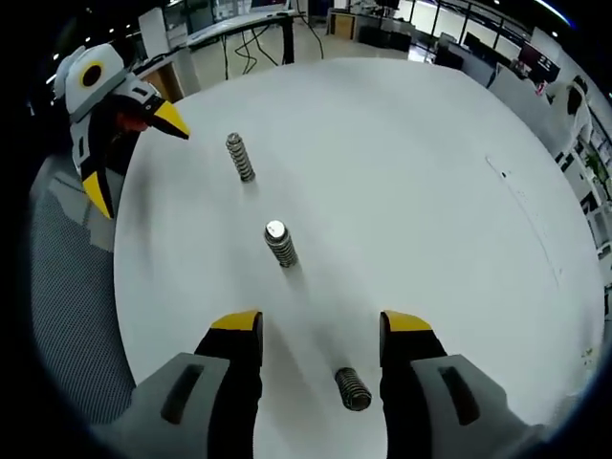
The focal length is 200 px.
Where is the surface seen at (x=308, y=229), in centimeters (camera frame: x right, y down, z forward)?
(-0.5, 0.3, 18.0)

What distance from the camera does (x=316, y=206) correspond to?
19.1 cm

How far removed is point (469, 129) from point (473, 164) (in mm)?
124

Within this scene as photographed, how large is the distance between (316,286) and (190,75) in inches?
108.89

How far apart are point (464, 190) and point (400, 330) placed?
0.215 metres

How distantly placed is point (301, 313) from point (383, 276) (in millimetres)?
73

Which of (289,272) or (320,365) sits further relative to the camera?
(289,272)

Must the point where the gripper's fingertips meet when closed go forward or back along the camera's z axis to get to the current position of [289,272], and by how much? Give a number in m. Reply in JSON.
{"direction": "forward", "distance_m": 0.037}

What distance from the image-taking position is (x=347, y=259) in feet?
0.547

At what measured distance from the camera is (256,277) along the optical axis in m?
0.160

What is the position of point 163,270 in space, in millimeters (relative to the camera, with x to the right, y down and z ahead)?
(-153, 44, 161)

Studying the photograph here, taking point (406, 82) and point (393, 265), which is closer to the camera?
point (393, 265)

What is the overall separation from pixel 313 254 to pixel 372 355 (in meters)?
0.097

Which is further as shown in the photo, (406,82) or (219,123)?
(406,82)

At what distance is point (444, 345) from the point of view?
0.414 ft

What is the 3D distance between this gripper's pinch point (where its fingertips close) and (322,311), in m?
0.022

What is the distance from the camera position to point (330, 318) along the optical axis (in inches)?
5.68

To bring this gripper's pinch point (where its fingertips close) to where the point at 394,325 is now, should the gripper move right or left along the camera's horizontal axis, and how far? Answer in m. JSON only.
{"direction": "right", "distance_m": 0.035}

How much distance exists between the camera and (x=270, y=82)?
0.334 meters

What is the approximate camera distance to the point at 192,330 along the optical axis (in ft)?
0.447

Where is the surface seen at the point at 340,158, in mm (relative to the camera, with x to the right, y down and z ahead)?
(31, -78, 221)

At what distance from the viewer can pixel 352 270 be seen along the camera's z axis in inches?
6.40

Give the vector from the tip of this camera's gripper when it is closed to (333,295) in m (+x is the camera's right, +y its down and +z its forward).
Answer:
(0.011, -0.008, 0.028)

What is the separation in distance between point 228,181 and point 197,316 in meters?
0.146

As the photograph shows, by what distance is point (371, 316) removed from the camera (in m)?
0.144

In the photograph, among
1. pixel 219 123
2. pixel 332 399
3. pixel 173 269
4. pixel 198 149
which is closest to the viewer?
pixel 332 399

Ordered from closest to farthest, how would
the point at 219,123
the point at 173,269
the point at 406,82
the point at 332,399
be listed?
1. the point at 332,399
2. the point at 173,269
3. the point at 219,123
4. the point at 406,82
